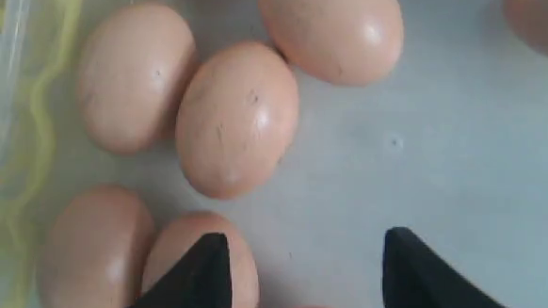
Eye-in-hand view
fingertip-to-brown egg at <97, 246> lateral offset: 2.9 inches left
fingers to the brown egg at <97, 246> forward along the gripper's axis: 1.8 inches
